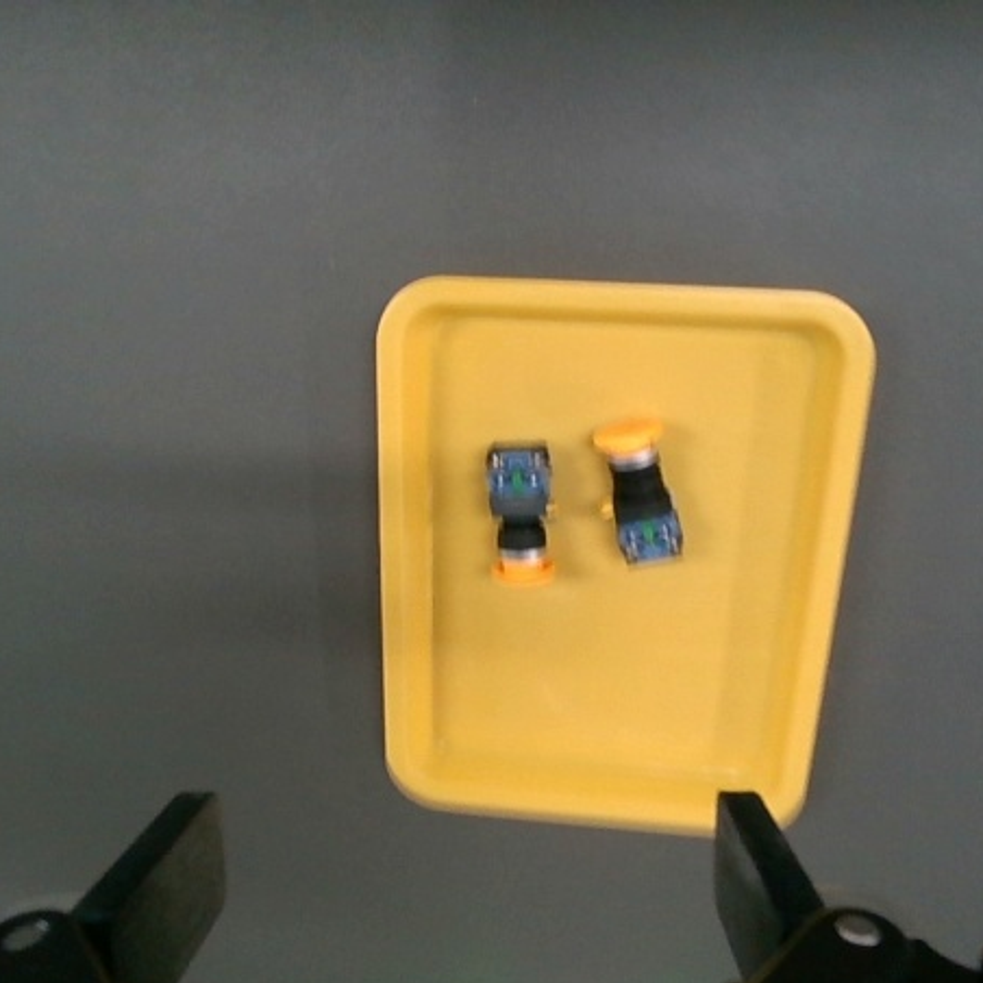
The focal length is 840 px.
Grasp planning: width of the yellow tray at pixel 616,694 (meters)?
0.266 m, roughly.
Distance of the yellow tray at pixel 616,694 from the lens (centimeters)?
Around 54.6 cm.
